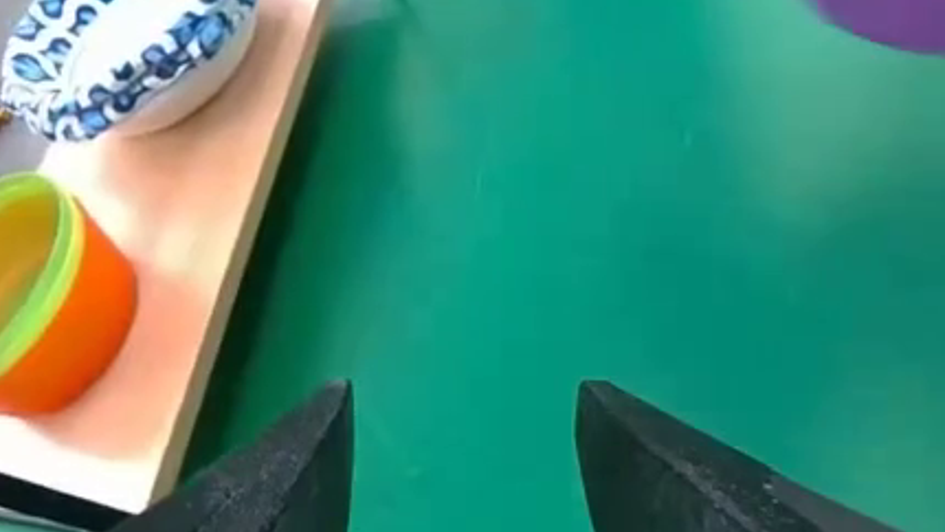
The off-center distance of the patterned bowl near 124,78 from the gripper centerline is 0.15 m to the left.
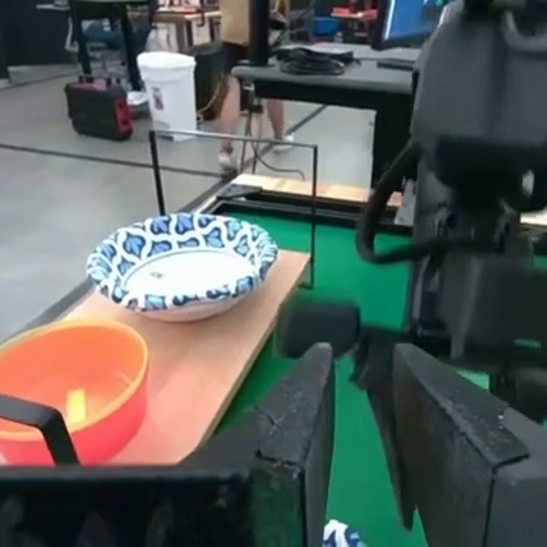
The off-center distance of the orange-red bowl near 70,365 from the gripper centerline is 0.21 m to the left.
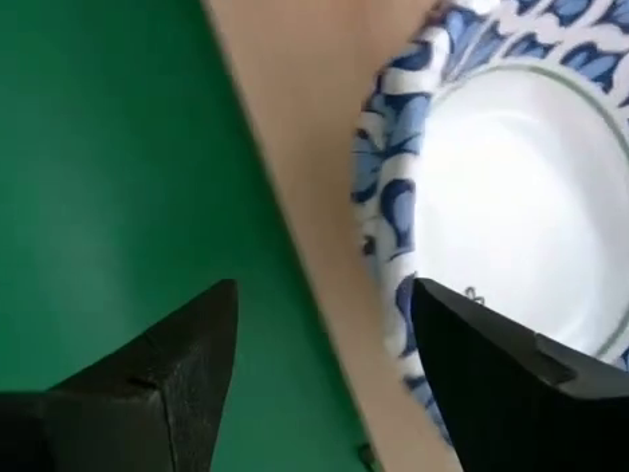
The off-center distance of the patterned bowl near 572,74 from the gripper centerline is 0.11 m to the right.
